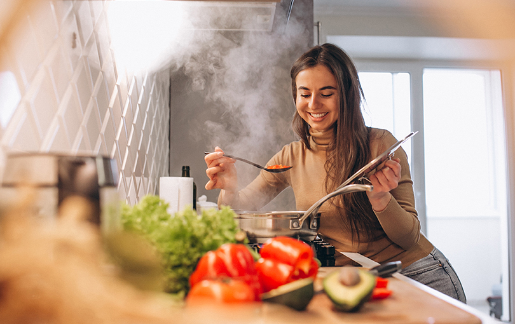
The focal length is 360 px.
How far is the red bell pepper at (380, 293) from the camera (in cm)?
60.6
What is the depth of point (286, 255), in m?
0.63
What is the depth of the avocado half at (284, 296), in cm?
52.6
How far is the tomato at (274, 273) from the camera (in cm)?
60.7
